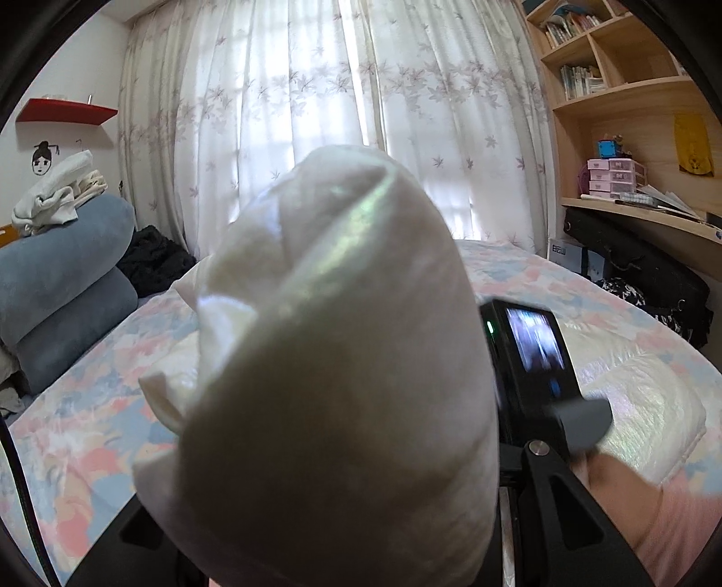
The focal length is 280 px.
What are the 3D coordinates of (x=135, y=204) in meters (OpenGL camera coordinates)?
(-1.264, 0.574, -1.110)

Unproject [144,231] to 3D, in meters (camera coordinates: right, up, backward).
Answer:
(-1.064, 0.369, -1.033)

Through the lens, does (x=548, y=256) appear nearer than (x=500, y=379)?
No

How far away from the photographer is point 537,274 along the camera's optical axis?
692 millimetres

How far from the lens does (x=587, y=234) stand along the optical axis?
2.710ft

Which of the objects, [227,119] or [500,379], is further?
[227,119]

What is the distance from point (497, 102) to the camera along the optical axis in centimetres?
88.9

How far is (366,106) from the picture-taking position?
103.9cm

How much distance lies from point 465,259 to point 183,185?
4.378ft

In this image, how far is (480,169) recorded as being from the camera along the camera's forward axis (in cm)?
110.1

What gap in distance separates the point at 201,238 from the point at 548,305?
4.753 ft

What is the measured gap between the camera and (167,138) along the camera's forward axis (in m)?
0.998

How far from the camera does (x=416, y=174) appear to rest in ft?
3.917

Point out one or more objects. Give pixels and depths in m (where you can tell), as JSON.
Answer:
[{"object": "desk", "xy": [632, 136]}, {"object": "curtains", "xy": [339, 90], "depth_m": 1.005}, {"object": "pastel flowered sheet", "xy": [68, 407]}, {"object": "pearly sheen", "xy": [343, 361]}]

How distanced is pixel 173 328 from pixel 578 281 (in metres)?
1.109

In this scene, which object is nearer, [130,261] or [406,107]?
[130,261]

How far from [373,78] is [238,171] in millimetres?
804

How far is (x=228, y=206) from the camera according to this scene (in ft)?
4.099
